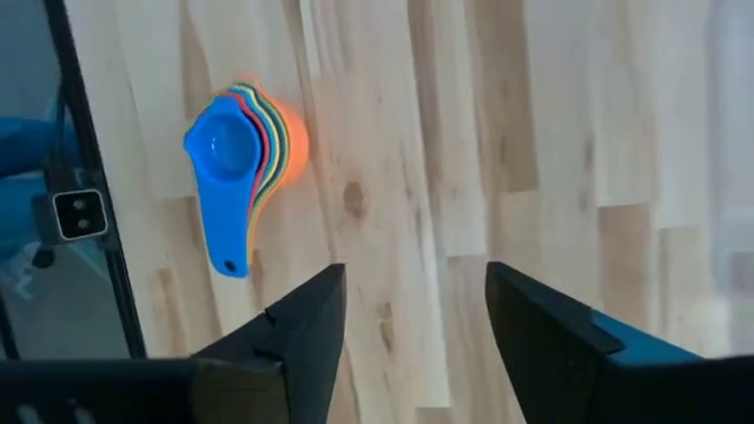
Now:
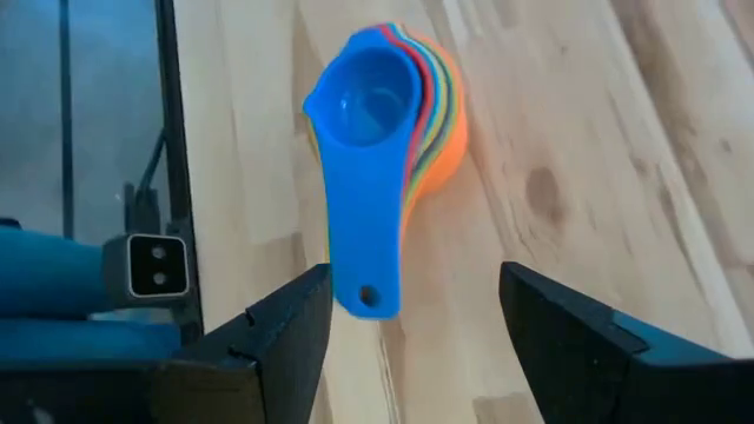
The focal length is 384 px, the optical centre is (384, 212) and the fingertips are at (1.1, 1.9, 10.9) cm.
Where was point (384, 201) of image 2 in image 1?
[238, 216]
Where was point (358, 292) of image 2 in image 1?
[224, 264]
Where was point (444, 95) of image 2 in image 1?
[278, 152]
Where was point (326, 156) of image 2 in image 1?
[201, 185]
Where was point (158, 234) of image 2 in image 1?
[77, 189]
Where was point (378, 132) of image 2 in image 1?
[234, 172]
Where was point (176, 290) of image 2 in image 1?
[97, 230]
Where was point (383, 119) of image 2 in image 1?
[238, 163]
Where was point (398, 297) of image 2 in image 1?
[247, 265]
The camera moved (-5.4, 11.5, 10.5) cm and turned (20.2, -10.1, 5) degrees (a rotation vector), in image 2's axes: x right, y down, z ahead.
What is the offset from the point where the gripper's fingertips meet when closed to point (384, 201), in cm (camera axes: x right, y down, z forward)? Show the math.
Match in image 1: (238, 216)
Lens distortion: small
With the camera's turn undone = (238, 216) rotated by (-20.2, 10.1, -5) degrees = (311, 365)
Disparity in y = 365 - 201 = 164 px
Pixels from centre = 365 - 212 = 153 px
Depth = (focal length * move down - pixels from centre * move ahead) / disparity = (384 * 11.5 - 153 * 10.5) / 164 = (4416 - 1606.5) / 164 = 2809.5 / 164 = 17.1 cm
Right of the camera = (x - centre x) * depth / focal length = (384 - 384) * 17.1 / 384 = 0.0 cm
Down from the camera = (y - centre y) * depth / focal length = (201 - 212) * 17.1 / 384 = -0.5 cm
From the fingertips = (right, down, depth) - fingertips = (0.0, -0.5, 17.1) - (1.1, 1.9, 10.9) = (-1.1, -2.4, 6.2) cm
Would the fingertips close on that exact spot? no
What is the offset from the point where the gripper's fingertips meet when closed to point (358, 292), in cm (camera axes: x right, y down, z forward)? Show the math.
Match in image 1: (224, 264)
Lens distortion: small
With the camera's turn undone = (224, 264) rotated by (-20.2, 10.1, -5) degrees = (296, 420)
Disparity in y = 420 - 292 = 128 px
Pixels from centre = 420 - 212 = 208 px
Depth = (focal length * move down - pixels from centre * move ahead) / disparity = (384 * 11.5 - 208 * 10.5) / 128 = (4416 - 2184) / 128 = 2232 / 128 = 17.4 cm
Right of the camera = (x - centre x) * depth / focal length = (358 - 384) * 17.4 / 384 = -1.2 cm
Down from the camera = (y - centre y) * depth / focal length = (292 - 212) * 17.4 / 384 = 3.6 cm
From the fingertips = (right, down, depth) - fingertips = (-1.2, 3.6, 17.4) - (1.1, 1.9, 10.9) = (-2.3, 1.7, 6.5) cm
Would the fingertips close on that exact spot? no
